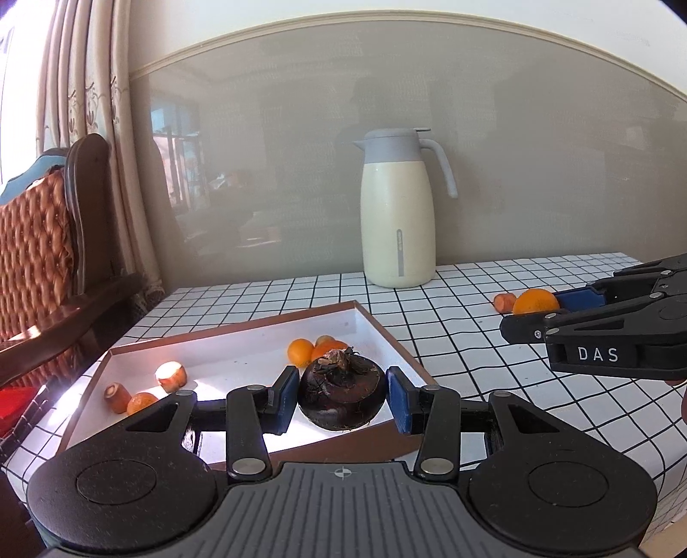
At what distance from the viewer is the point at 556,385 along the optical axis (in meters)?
0.27

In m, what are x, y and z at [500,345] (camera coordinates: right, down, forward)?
(0.192, 0.060, 0.360)

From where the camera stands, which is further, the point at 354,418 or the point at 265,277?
the point at 265,277

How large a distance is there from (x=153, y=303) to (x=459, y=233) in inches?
28.38

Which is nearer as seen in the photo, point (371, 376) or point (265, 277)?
point (371, 376)

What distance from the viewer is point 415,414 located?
0.10m

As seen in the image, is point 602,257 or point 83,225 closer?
point 83,225

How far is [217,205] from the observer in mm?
643

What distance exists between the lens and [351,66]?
531mm

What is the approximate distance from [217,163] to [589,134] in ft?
2.91

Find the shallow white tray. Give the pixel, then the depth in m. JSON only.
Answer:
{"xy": [241, 351], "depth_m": 0.381}

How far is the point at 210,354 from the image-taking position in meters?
0.37

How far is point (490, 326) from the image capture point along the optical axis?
1.323 ft

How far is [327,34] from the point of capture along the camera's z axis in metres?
0.50

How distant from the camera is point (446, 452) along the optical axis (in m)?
0.07

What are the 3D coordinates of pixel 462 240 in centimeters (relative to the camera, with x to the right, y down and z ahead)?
(25.7, -12.2, 65.7)

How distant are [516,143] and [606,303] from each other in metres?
0.58

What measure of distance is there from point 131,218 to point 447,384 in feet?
2.33
